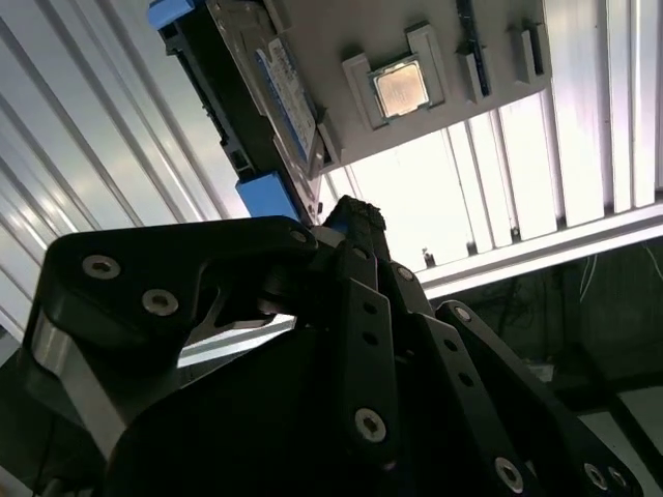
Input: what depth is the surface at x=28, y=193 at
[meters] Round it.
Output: 0.36 m.
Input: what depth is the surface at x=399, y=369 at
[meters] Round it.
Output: 0.09 m.
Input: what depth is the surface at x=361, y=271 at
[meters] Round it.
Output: 0.11 m.
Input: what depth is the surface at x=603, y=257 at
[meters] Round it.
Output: 1.32 m.
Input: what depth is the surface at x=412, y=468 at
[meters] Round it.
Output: 0.07 m.
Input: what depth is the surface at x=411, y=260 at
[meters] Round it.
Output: 0.39 m.
